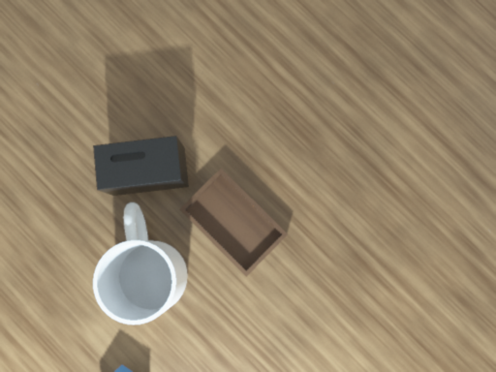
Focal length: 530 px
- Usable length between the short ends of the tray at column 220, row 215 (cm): 9
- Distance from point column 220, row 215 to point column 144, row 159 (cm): 10
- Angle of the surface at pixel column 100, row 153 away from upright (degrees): 90
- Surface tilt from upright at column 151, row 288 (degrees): 90
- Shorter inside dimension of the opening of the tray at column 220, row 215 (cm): 5
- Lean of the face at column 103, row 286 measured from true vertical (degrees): 0
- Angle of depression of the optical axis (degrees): 84
